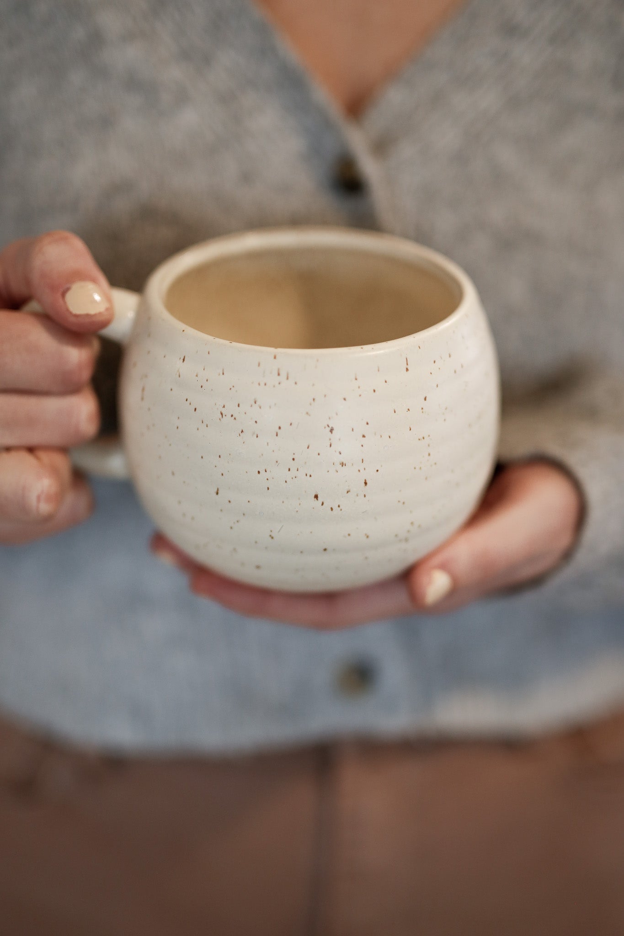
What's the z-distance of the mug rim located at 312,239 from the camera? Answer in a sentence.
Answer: I'd estimate 13.1 inches.
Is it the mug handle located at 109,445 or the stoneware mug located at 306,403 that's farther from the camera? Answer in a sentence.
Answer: The mug handle, it's more distant.
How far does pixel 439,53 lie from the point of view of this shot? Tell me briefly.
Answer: Estimated at 14.2 inches.
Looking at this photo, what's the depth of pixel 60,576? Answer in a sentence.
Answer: I'd say 16.6 inches.
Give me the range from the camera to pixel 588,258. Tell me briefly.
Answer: Approximately 15.6 inches.
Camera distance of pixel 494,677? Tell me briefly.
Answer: Roughly 17.3 inches from the viewpoint.
